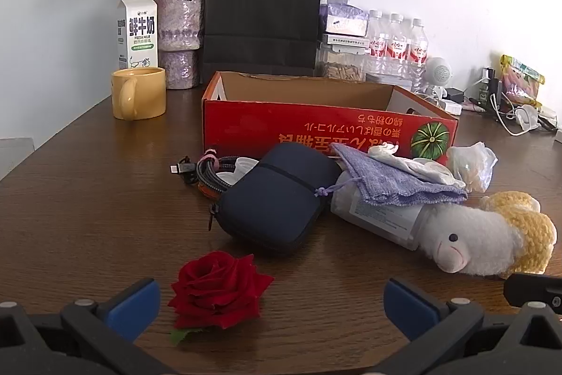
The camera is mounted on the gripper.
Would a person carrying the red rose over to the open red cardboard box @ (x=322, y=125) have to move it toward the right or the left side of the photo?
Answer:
Right
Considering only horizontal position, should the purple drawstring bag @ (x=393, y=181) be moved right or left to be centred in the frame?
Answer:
Left
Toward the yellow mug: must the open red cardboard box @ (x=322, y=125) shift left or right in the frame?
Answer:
Left
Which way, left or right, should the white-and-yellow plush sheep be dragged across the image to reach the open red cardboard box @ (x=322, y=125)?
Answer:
Left
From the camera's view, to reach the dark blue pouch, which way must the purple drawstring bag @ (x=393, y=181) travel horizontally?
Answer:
Left
